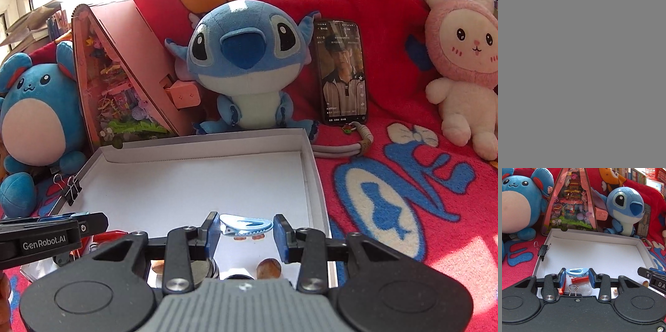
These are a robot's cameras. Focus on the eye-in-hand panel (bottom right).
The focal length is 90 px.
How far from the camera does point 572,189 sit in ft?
0.692

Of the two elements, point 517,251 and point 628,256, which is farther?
point 628,256

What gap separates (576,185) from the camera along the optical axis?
200 mm

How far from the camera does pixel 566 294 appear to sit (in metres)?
0.160

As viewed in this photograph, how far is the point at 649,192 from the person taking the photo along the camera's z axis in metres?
0.294

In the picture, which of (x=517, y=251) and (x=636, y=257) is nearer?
(x=517, y=251)

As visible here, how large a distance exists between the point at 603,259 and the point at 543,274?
153 millimetres

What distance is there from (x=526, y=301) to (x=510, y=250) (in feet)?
0.782

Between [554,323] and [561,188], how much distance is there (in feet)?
0.828

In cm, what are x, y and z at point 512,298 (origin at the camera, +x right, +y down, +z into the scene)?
(-5.0, 3.6, 4.6)

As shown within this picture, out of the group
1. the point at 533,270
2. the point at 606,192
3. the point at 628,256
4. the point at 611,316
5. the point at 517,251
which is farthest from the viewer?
the point at 606,192

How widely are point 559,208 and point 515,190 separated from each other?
13.8 centimetres

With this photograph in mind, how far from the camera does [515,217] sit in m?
0.184

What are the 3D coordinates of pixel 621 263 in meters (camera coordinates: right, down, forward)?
(0.101, 0.038, 0.243)

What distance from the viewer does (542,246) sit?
19.5 cm

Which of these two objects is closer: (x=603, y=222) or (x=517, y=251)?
(x=517, y=251)

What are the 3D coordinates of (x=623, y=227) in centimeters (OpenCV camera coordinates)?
(13.1, -7.3, 28.7)

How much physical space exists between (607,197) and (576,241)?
0.174 meters

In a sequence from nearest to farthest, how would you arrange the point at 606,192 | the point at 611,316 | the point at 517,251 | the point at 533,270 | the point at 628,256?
the point at 611,316 < the point at 533,270 < the point at 517,251 < the point at 628,256 < the point at 606,192

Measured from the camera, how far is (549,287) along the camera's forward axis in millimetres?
73

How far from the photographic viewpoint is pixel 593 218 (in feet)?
0.831

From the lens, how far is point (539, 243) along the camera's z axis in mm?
252

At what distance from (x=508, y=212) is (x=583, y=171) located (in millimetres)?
208
